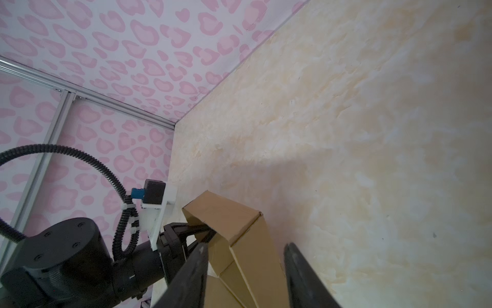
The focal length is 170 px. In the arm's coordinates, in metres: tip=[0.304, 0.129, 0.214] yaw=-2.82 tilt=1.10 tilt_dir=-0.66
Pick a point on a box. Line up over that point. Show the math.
Box: at (243, 257)
Where the gripper would land: (359, 236)
Gap right in the image ~ -0.074 m
Gap up in the image ~ -0.016 m
Image right, in the arm's axes = (cos(yaw), sin(yaw)) = (cos(-2.82), sin(-2.82)) = (-0.949, -0.316)
Image up, in the arm's axes = (-sin(yaw), cos(yaw)) = (0.316, -0.949)
Move = gap right * image right + gap up * image up = -0.074 * (-0.949, -0.316) + (-0.016) * (0.316, -0.949) = (0.065, 0.039) m
Goal = tip + move = (0.304, 0.129) + (0.065, 0.039) = (0.369, 0.168) m
Distance to move = sqrt(0.065**2 + 0.039**2) = 0.076 m
Lined up to begin with (within 0.02 m)? 0.076 >= 0.02, so no
